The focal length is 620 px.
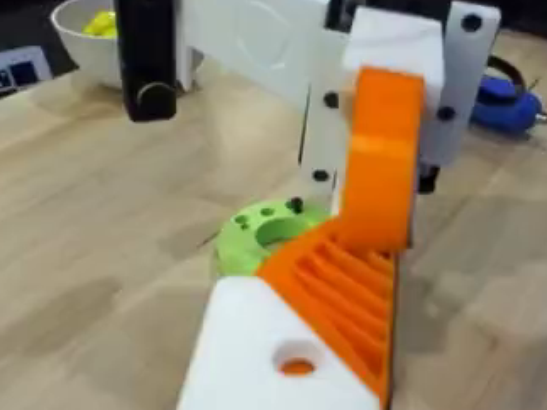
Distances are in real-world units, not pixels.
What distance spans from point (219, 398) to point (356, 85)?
100 mm

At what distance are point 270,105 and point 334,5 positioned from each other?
1.247ft

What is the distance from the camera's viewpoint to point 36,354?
0.383 m

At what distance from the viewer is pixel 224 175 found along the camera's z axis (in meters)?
0.526

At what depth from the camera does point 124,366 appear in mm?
370

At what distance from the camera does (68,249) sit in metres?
0.459

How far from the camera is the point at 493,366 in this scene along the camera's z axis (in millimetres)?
346

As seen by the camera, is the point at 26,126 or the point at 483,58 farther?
the point at 26,126

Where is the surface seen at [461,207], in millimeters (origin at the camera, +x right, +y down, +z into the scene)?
(148, 2, 472)

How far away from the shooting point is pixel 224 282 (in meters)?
0.169

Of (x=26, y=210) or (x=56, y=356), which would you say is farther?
(x=26, y=210)

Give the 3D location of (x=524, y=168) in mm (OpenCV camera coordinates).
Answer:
(218, -32, 512)

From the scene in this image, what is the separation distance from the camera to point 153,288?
42.1 cm

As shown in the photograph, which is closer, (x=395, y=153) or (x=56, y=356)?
(x=395, y=153)

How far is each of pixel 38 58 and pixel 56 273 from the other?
125.5cm

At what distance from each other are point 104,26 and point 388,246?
1.800 ft

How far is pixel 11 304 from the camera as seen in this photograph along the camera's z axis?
41.9 cm

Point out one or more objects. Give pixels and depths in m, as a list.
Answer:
- green disc [261,232]: 0.435 m
